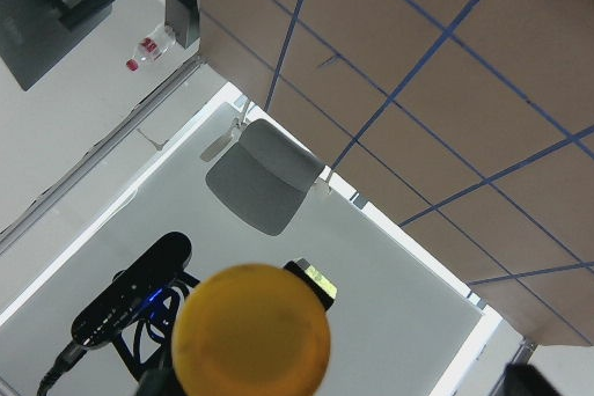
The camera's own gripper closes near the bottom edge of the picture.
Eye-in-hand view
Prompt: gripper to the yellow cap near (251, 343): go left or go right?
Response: For the yellow cap near (251, 343), it's left.

